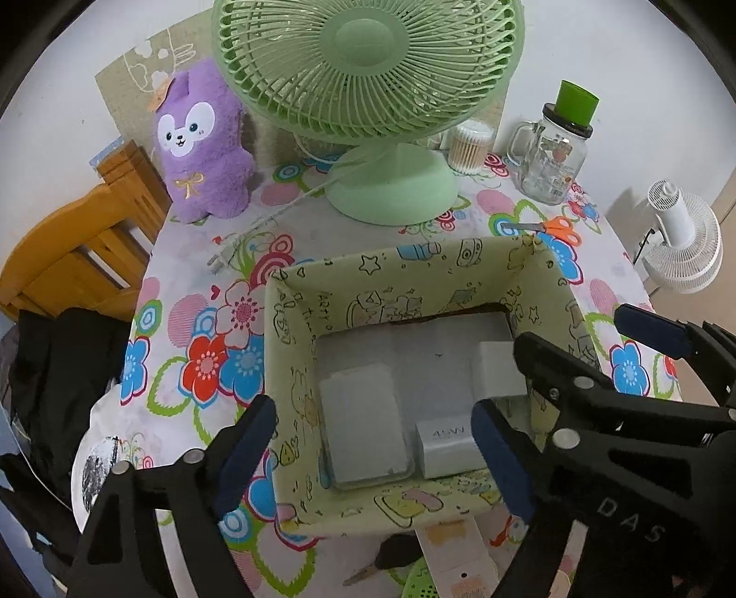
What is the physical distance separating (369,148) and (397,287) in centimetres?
23.9

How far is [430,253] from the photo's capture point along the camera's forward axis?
0.174 m

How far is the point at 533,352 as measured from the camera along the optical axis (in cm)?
9.9

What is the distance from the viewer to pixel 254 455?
0.084 metres

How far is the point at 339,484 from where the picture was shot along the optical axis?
0.528 ft

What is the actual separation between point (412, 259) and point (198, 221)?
1.104 feet

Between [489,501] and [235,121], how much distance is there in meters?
0.415

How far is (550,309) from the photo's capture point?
173 mm

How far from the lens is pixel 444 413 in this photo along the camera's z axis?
0.684 ft

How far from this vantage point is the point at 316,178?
0.375 meters

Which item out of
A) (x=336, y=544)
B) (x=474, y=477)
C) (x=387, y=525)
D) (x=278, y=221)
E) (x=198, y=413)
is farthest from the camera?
(x=278, y=221)

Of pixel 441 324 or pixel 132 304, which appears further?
pixel 132 304

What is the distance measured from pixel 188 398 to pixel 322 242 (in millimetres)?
218

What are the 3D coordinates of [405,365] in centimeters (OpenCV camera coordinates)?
(3.1, 5.5, 23.0)

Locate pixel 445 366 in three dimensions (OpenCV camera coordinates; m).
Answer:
(0.065, 0.056, 0.228)

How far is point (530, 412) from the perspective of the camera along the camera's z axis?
197 mm

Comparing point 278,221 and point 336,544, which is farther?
point 278,221
